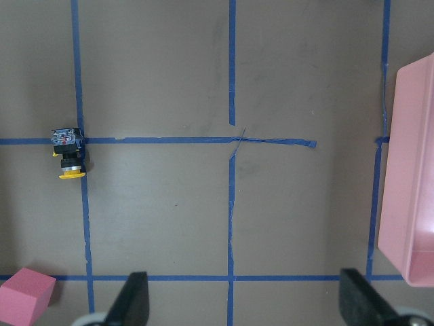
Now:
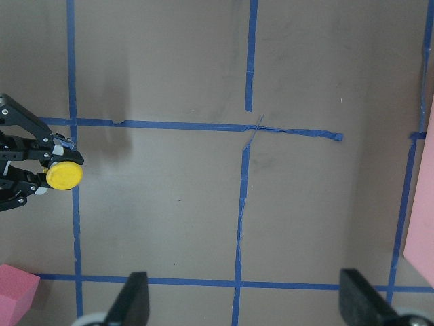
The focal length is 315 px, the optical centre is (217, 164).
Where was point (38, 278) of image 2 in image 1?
[54, 279]
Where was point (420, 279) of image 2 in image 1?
[392, 268]
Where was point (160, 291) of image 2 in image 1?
[162, 287]
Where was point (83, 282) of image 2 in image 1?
[94, 282]
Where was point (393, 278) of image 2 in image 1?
[370, 268]
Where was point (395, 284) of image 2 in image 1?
[372, 274]
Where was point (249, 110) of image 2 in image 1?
[233, 124]
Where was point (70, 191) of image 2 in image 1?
[81, 200]
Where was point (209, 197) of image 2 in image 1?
[201, 201]
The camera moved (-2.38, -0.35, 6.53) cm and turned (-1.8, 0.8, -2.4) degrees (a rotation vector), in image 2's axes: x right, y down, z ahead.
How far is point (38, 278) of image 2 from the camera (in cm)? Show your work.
In image 1: (54, 279)
Lens distortion: small
With the camera's turn undone = (54, 279) rotated by (1.8, -0.8, 2.4) degrees = (46, 262)
Disparity in y = 262 - 278 = -16 px
Pixels from centre = 262 - 164 = 98 px
Depth = (focal length * move down - pixels from centre * move ahead) / disparity = (315 * (-0.35) - 98 * 6.53) / (-16) = (-110.25 - 639.94) / (-16) = -750.19 / (-16) = 46.9 cm
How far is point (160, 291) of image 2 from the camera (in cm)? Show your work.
In image 1: (162, 287)
Lens distortion: small
With the camera's turn undone = (162, 287) rotated by (1.8, -0.8, 2.4) degrees = (153, 274)
Disparity in y = 274 - 291 = -17 px
Pixels from centre = 274 - 164 = 110 px
Depth = (focal length * move down - pixels from centre * move ahead) / disparity = (315 * (-0.35) - 110 * 6.53) / (-17) = (-110.25 - 718.3) / (-17) = -828.55 / (-17) = 48.7 cm
